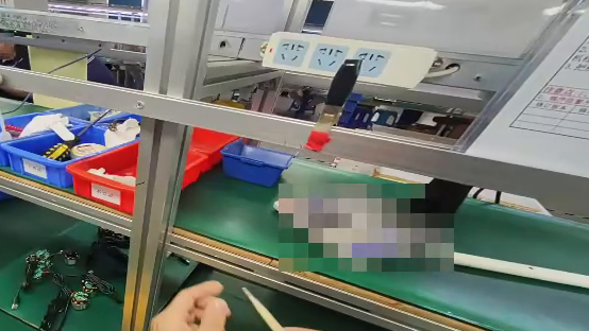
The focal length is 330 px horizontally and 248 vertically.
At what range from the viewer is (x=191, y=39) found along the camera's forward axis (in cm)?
25.6

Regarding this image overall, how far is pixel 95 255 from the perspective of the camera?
2.640ft

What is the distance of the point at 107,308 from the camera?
644 millimetres

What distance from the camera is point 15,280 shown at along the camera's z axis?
2.095ft

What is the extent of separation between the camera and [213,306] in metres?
0.319

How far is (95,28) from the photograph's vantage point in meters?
0.464

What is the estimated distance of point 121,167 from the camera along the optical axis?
41.7cm

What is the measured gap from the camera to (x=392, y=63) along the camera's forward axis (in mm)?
417

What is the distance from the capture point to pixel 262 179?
1.993ft
